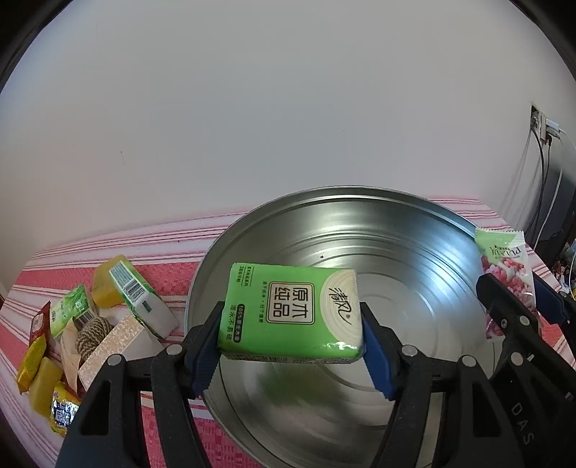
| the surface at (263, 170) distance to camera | 0.29 metres. |
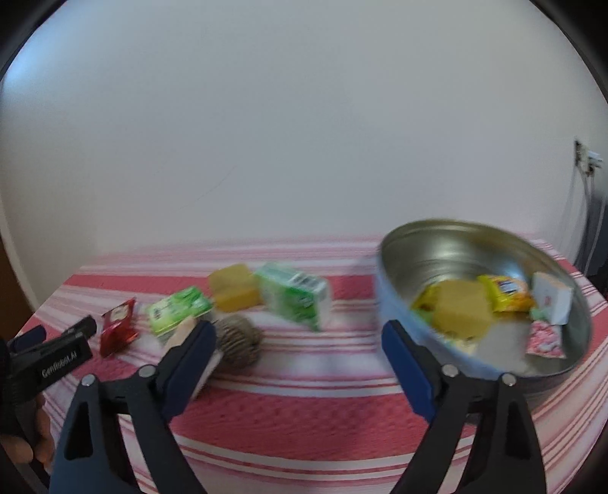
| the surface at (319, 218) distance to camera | 0.37 metres. |
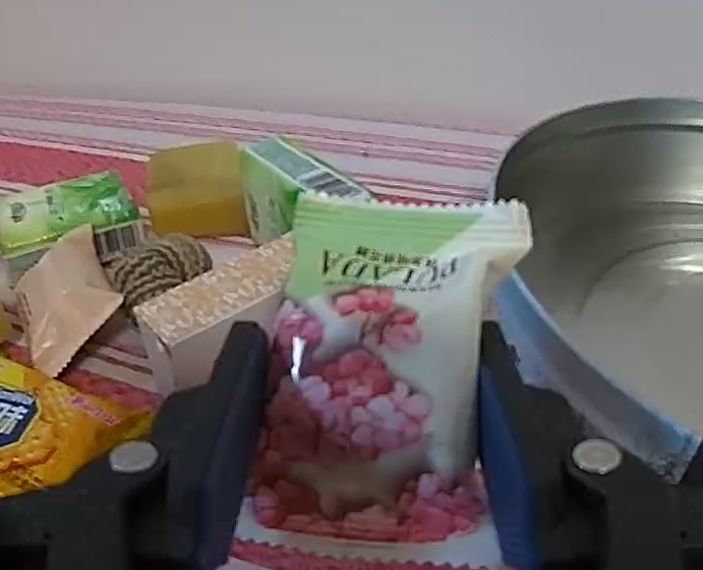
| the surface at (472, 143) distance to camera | 0.36 metres. |
